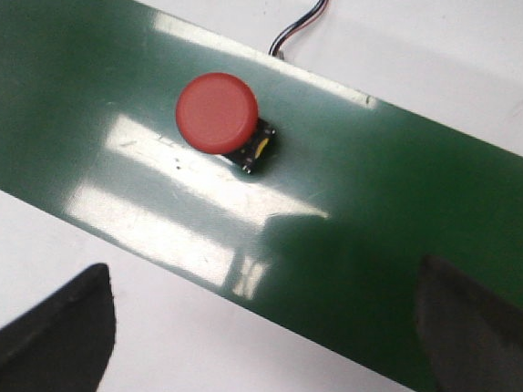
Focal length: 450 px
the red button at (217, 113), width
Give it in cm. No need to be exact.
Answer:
3 centimeters
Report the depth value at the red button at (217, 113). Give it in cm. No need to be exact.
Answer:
18 centimeters
